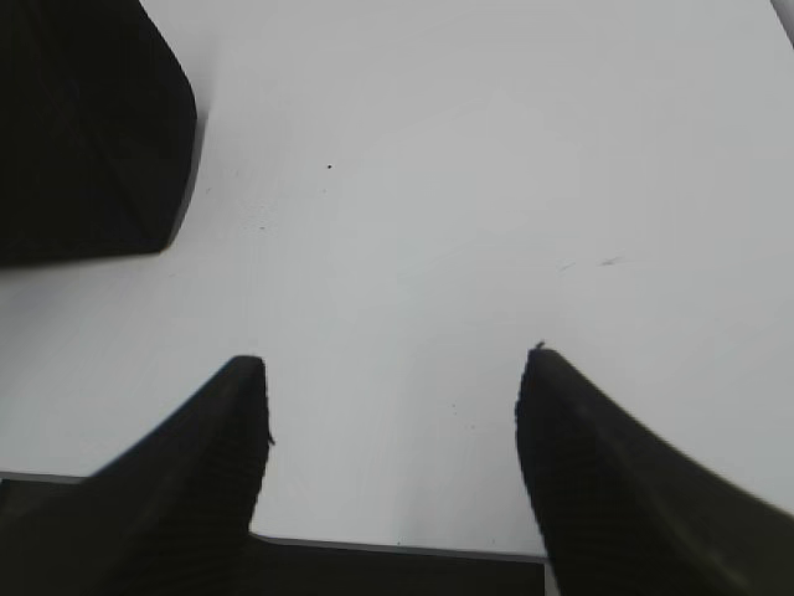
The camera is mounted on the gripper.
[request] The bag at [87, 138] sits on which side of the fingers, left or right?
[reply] Left
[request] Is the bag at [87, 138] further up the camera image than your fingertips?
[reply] Yes
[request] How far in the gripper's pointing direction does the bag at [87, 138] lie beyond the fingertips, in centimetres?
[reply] Roughly 26 cm
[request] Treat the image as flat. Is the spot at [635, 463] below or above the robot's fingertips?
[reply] Below
